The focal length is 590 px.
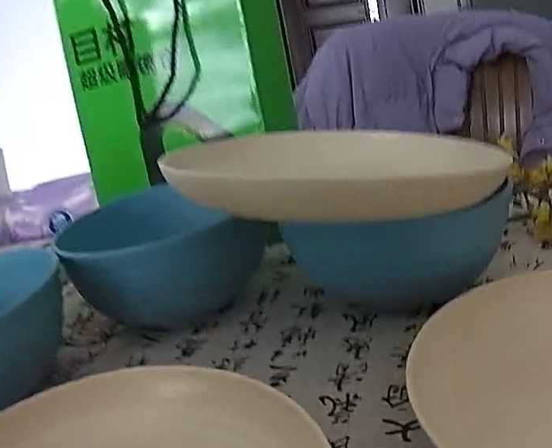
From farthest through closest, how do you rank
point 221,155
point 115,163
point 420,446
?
point 115,163, point 221,155, point 420,446

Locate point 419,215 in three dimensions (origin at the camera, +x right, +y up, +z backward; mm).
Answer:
(68, 6, -276)

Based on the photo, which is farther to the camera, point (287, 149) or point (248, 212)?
point (287, 149)

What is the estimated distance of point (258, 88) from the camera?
0.46 metres

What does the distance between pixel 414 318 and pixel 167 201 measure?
21.3 centimetres

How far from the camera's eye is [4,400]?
283 millimetres

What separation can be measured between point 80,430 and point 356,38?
0.99m

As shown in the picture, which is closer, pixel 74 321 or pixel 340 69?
pixel 74 321

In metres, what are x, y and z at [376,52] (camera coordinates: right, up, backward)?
(0.184, 0.330, -1.076)

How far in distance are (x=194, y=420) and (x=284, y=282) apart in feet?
0.56

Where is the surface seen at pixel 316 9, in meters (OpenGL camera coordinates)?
(0.320, 1.767, -4.597)

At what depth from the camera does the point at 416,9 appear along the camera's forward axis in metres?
4.38

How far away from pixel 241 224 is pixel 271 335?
0.07 metres

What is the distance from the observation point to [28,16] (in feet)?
8.92

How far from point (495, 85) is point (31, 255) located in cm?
89.2

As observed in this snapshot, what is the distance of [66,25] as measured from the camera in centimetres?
48.3

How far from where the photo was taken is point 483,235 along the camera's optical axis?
309 mm

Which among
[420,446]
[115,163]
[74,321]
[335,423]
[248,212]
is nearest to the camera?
[420,446]

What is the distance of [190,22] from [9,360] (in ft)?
0.98

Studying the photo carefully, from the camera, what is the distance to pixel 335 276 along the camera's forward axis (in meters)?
0.33

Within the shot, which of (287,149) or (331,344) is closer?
(331,344)

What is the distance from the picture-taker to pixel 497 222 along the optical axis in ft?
1.03

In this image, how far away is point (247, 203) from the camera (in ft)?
0.92
